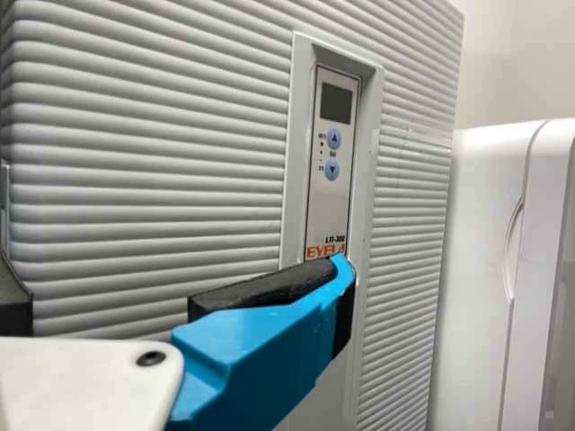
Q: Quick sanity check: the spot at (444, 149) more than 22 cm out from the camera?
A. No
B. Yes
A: B
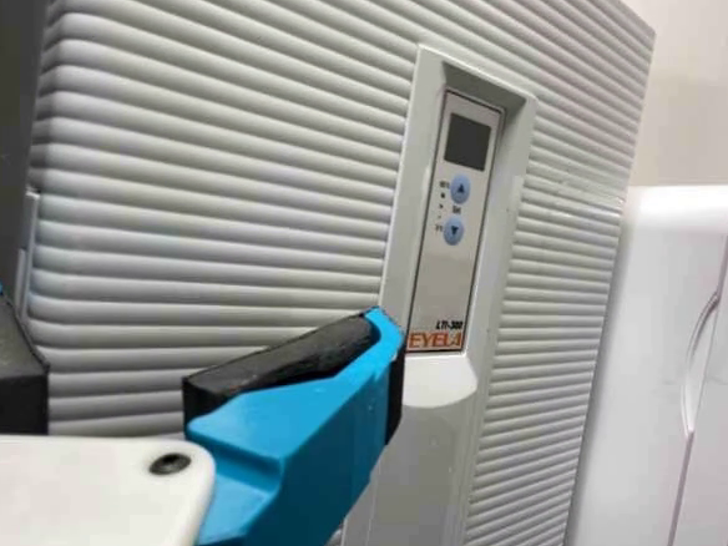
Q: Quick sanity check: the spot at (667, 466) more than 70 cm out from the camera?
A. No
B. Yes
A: A
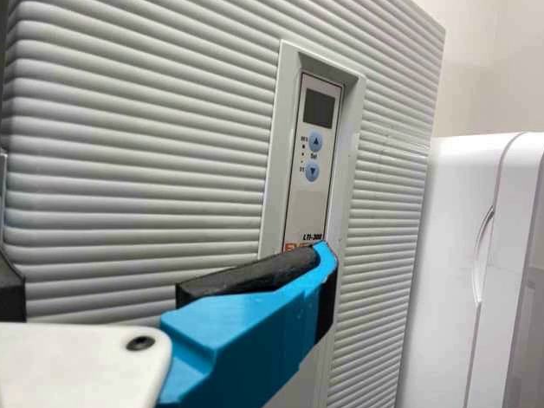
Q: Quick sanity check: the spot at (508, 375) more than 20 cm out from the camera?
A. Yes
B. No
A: A
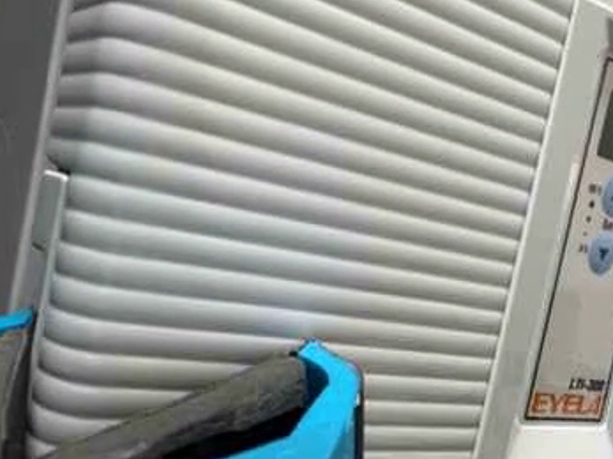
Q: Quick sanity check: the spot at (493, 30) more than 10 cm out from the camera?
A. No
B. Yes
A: B
